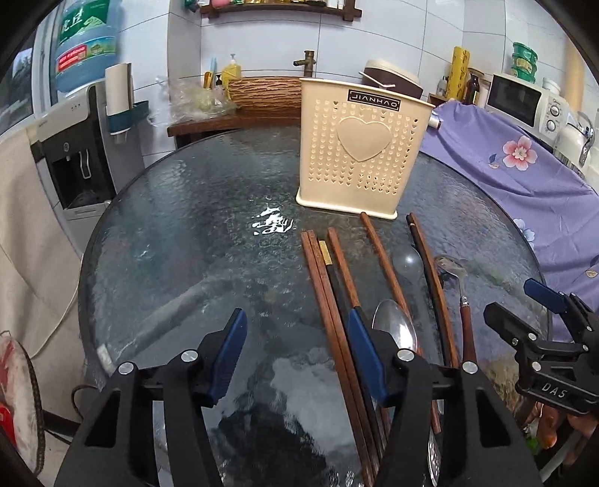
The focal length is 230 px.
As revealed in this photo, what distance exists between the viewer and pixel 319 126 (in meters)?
0.211

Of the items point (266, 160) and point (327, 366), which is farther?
point (266, 160)

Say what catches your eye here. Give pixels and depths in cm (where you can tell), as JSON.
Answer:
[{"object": "steel spoon", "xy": [394, 326], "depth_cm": 14.8}, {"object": "cream perforated utensil holder", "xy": [361, 159], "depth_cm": 23.0}, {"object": "wooden-handled slotted spoon", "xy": [463, 292], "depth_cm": 17.8}, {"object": "clear plastic spoon", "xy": [409, 262]}, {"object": "water dispenser", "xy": [78, 149]}, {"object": "round glass table", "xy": [194, 232]}]

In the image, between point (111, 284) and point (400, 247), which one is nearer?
point (111, 284)

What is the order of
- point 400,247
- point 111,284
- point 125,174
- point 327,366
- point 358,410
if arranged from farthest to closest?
point 125,174 > point 400,247 > point 111,284 > point 327,366 > point 358,410

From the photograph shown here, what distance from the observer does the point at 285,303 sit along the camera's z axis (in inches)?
7.28

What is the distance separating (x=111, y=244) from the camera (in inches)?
8.55

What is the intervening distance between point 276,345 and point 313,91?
0.748 feet

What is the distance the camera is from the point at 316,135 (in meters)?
0.220

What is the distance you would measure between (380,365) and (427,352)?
115mm

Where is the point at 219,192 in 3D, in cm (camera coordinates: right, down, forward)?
(-11.3, -8.3, 30.4)

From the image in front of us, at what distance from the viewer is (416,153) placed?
0.699ft

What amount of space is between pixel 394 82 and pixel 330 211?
0.928 metres

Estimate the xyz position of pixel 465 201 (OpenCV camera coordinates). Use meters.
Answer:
(0.327, -0.098, 0.356)

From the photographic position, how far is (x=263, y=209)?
27.7 centimetres

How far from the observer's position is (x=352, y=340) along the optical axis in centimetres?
10.6

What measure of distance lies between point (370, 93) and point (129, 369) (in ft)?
0.865

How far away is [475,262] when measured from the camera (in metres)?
0.234
